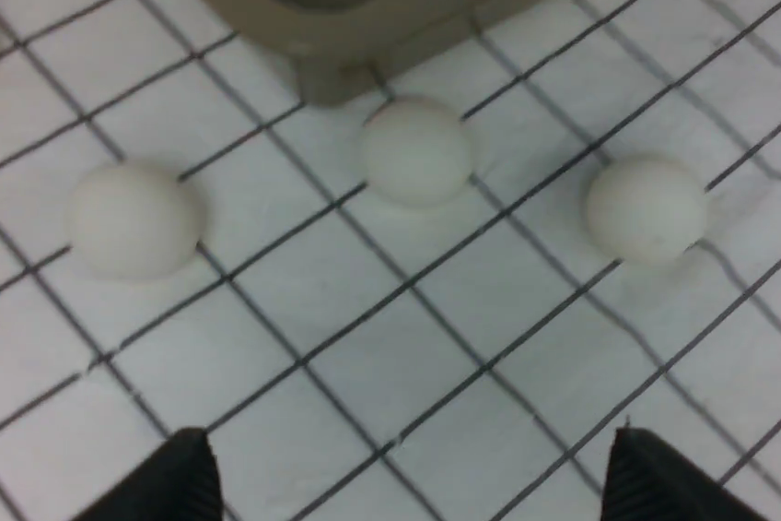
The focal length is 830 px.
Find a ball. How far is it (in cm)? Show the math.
Pixel: (646, 197)
Edge pixels: (586, 209), (707, 209)
Size in pixels = 707 - 586 = 121 px
Physical size ≈ 4.2 cm
Distance = focal length · physical size / size in pixels = 830 · 4.2 / 121 = 28.8 cm
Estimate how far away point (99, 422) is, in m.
0.266
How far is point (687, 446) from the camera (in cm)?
29.0
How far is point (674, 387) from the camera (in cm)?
29.7
